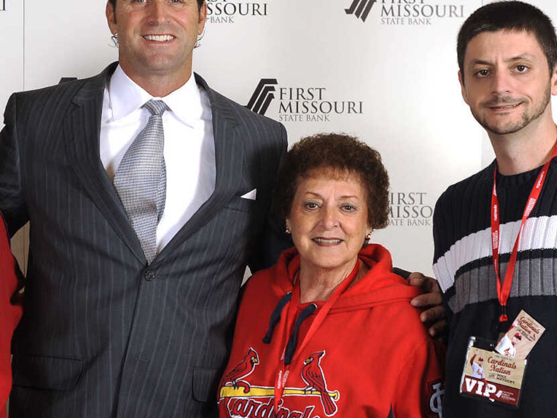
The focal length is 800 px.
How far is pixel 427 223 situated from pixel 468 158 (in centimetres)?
29

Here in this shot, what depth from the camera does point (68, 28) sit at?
2896 mm

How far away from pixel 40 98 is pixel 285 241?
780 mm

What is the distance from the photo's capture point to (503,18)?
1.85m

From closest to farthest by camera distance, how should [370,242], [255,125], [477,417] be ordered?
[477,417]
[255,125]
[370,242]

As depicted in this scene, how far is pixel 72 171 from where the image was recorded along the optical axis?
77.9 inches

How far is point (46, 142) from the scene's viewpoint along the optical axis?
6.64 feet

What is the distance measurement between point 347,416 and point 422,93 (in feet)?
5.28

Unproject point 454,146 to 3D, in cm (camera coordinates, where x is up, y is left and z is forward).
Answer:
(24, -67, 310)

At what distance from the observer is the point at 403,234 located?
3.12 metres

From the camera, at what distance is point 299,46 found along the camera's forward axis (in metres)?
3.00

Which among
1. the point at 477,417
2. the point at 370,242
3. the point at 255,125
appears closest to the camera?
the point at 477,417

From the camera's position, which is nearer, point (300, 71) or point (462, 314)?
point (462, 314)

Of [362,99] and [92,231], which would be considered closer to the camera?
[92,231]

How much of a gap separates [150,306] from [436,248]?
2.46 feet

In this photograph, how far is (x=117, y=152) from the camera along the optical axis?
205 cm

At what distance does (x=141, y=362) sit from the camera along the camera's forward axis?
1922 mm

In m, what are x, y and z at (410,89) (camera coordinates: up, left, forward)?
(0.45, -0.50, 3.07)

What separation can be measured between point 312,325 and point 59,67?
5.15 feet

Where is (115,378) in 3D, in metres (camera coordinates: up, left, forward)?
(-0.41, 0.40, 1.92)

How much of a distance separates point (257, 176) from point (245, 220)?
0.14 metres

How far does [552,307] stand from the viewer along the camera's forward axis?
1681 mm

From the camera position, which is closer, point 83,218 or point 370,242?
point 83,218
